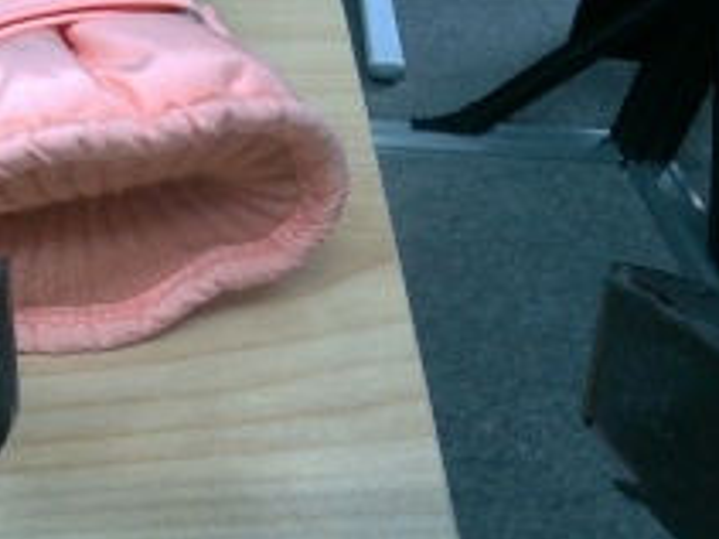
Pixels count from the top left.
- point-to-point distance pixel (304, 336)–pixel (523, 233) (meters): 1.034
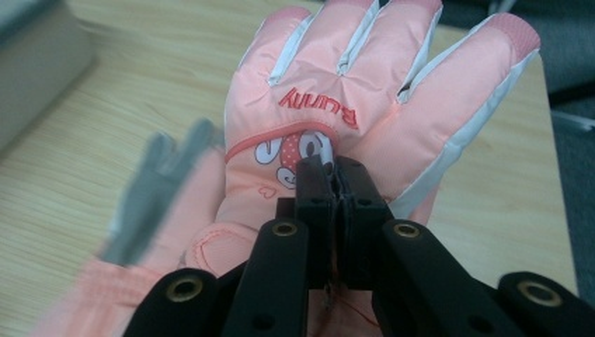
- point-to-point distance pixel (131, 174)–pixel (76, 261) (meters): 0.082
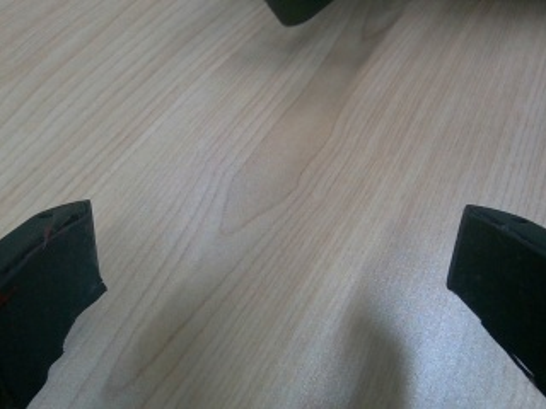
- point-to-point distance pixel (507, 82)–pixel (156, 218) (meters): 0.169
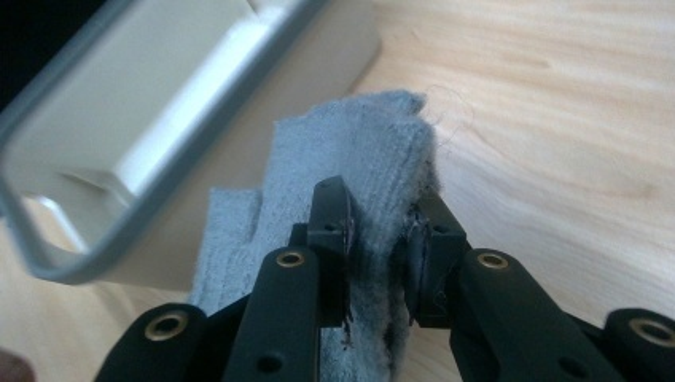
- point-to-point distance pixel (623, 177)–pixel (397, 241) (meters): 0.154
